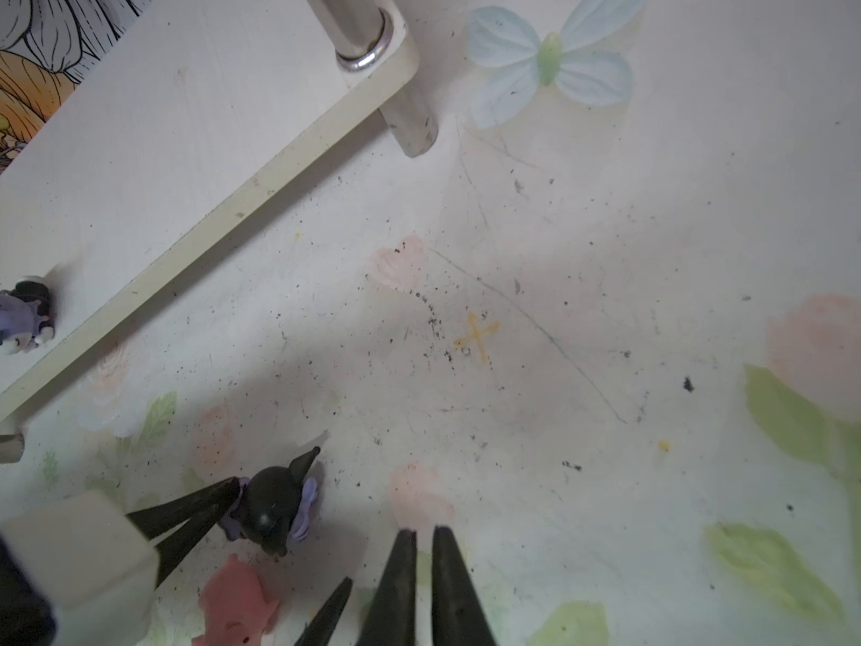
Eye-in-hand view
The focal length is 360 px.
> The figurine at (x=4, y=324): how do the jaws need to move on all three axes to get there, in cm? Roughly is fine. Spell it out.
twenty-four centimetres left; zero centimetres up; thirteen centimetres forward
